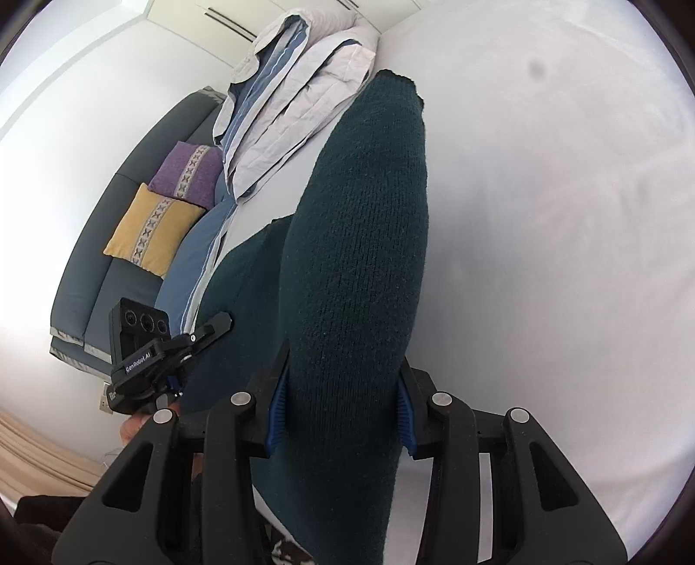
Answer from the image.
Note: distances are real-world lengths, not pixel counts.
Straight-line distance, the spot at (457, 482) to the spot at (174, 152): 162.5 cm.
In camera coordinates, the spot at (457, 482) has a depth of 4.5 cm.
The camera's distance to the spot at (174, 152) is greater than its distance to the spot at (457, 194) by 91.3 cm.
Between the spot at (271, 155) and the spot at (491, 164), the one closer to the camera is the spot at (491, 164).
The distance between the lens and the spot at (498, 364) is 14.7 cm.
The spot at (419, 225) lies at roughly 10.1 cm from the camera.
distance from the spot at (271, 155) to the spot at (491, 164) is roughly 69.8 cm
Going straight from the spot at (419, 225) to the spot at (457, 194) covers 16.9 cm.
